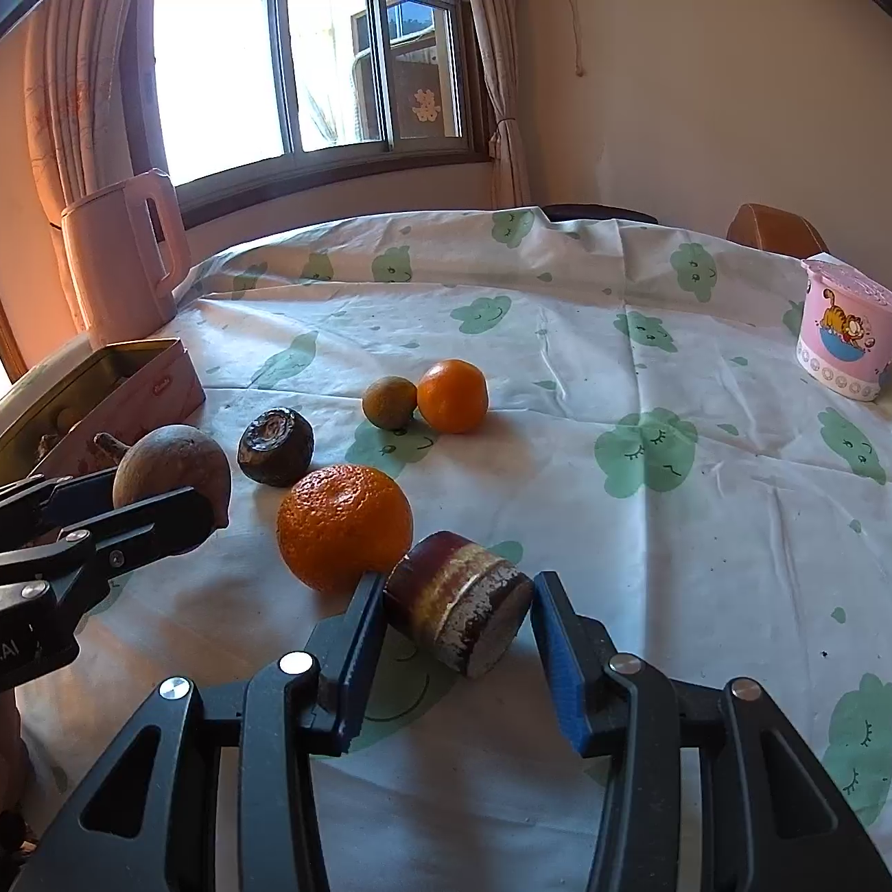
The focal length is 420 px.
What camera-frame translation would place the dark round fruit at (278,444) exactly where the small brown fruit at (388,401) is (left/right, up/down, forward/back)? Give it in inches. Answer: right 1.8, up 0.8, forward 0.9
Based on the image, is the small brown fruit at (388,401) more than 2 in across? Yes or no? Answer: No
